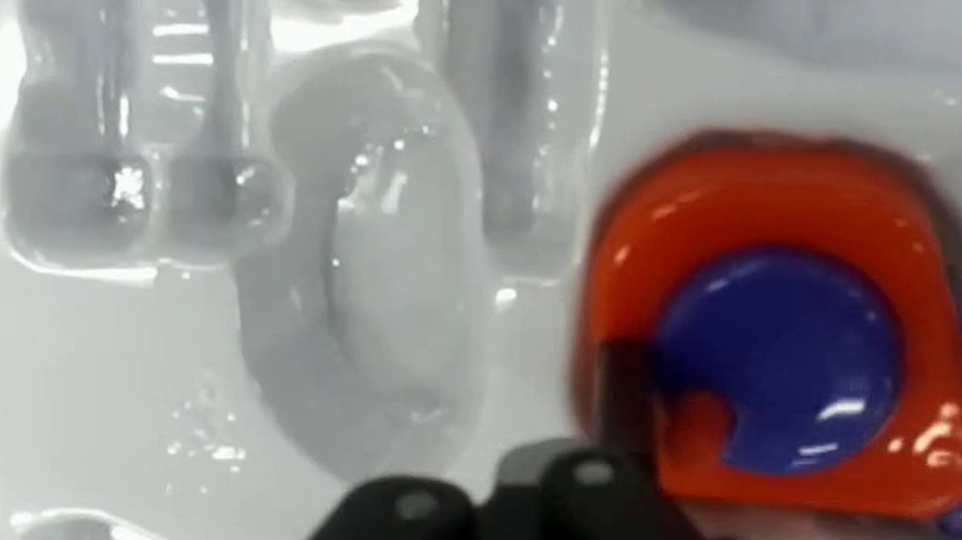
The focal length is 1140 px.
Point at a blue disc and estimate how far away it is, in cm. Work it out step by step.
Position in the image: (780, 332)
Edge pixels: (703, 270), (865, 444)
Span in the image = √((865 - 703)² + (444 - 270)²) = 238 px
Actual span ≈ 3.4 cm
Distance from the camera = focal length × actual span / span in the image = 1140 × 3.4 / 238 = 16.3 cm
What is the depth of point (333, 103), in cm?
17.7
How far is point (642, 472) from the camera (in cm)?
12.5
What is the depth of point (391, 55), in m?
0.17
